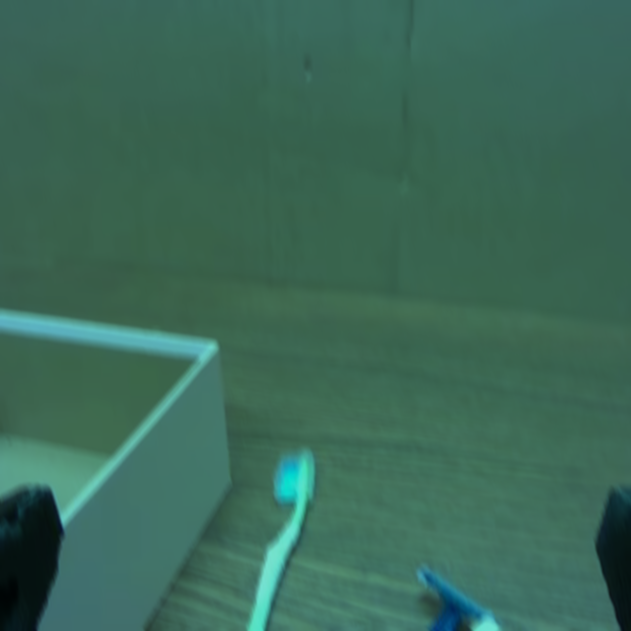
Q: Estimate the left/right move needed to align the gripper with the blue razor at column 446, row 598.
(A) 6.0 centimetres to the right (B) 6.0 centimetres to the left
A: A
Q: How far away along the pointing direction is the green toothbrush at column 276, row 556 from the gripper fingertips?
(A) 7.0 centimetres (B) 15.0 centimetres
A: B
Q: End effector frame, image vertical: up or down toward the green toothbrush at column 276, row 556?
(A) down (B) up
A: A
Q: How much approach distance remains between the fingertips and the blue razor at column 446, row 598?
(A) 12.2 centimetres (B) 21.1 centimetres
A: A
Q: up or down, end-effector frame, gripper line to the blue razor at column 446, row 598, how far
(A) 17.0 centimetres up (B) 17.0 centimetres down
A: B
